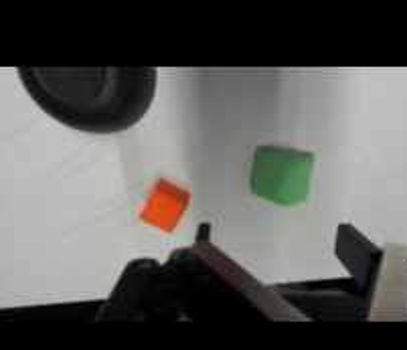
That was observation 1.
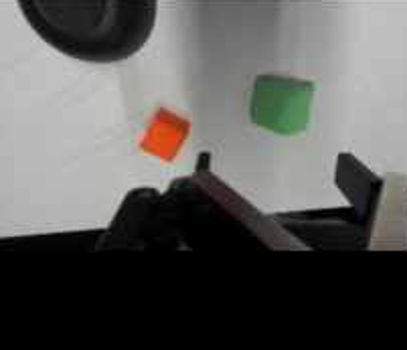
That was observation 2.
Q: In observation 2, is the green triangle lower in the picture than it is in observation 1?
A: no
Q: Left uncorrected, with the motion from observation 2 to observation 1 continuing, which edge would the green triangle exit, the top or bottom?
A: bottom
